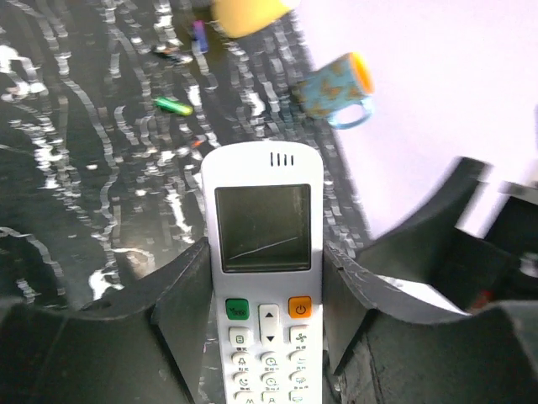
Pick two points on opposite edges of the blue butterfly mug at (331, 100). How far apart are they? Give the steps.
Real size ≈ 13.4 cm
Endpoints: (307, 114), (371, 79)
Size in pixels = sqrt((371 - 307)^2 + (114 - 79)^2) = 73 px
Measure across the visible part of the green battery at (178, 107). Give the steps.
Real size ≈ 4.4 cm
Endpoints: (155, 100), (191, 112)
Size in pixels = sqrt((191 - 155)^2 + (112 - 100)^2) = 38 px
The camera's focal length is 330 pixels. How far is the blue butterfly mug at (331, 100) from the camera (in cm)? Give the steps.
Depth = focal length * real size / size in pixels = 330 * 13.4 / 73 = 60.6 cm
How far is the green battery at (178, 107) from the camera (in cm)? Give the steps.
Depth = focal length * real size / size in pixels = 330 * 4.4 / 38 = 38.2 cm
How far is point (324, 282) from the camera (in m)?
0.129
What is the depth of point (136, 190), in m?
0.313
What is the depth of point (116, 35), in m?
0.337
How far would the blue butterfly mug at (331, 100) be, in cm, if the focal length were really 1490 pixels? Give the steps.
Depth = focal length * real size / size in pixels = 1490 * 13.4 / 73 = 273.5 cm
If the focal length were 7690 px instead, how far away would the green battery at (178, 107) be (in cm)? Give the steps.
Depth = focal length * real size / size in pixels = 7690 * 4.4 / 38 = 890.4 cm
